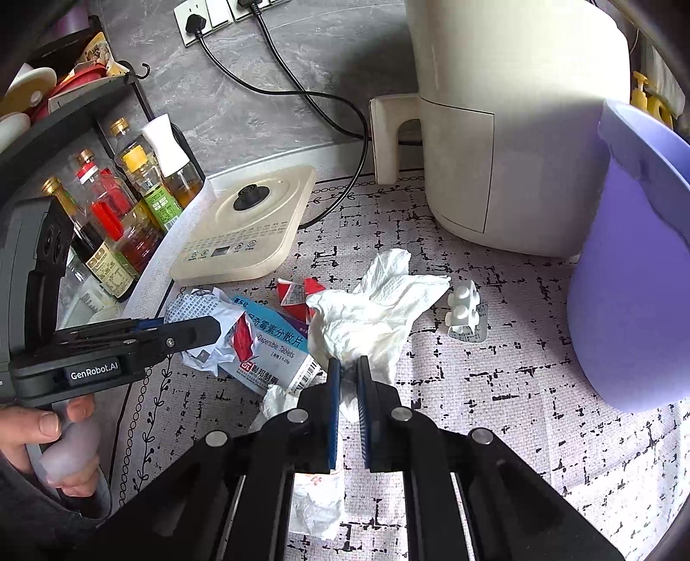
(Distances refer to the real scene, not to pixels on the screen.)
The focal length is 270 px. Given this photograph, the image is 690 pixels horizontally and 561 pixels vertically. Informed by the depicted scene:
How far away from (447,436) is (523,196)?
0.19 meters

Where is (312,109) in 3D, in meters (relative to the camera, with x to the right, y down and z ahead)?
(-0.049, -0.276, 0.320)

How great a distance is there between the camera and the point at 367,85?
28.3 centimetres

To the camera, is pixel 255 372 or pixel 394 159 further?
pixel 394 159

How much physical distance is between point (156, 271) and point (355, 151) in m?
0.34

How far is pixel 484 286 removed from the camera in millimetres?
210

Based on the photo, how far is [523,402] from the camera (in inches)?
5.63

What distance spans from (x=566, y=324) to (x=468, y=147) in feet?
0.54

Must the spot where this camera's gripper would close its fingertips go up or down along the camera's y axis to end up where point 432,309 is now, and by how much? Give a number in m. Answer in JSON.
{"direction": "up", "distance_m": 0.025}

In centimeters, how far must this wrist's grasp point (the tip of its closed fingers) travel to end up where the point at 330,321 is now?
2.5

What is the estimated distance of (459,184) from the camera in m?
0.20

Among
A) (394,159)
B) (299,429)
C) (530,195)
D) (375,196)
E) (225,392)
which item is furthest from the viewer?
(375,196)

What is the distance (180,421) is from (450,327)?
0.25 m

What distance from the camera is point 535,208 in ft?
0.55

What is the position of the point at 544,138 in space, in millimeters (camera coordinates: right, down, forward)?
(139, -110, 120)

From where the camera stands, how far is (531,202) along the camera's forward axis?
16.5 cm

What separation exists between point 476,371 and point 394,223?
18.2cm

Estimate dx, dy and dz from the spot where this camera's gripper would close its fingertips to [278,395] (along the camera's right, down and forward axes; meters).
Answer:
(-0.045, 0.029, 0.033)

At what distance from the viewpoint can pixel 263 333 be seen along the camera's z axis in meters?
0.20

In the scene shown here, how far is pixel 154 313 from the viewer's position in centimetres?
28.6

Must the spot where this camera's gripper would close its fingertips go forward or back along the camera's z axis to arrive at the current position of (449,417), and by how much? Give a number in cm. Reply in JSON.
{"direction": "forward", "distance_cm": 2.4}

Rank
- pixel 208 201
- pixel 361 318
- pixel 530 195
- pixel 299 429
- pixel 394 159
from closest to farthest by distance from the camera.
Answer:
pixel 299 429 < pixel 361 318 < pixel 530 195 < pixel 394 159 < pixel 208 201

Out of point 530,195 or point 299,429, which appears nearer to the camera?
point 299,429

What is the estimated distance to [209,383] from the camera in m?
0.21

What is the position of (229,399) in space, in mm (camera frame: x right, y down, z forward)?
(-97, 87, 196)

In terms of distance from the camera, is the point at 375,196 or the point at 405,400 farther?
the point at 375,196

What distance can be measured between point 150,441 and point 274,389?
16.5 cm
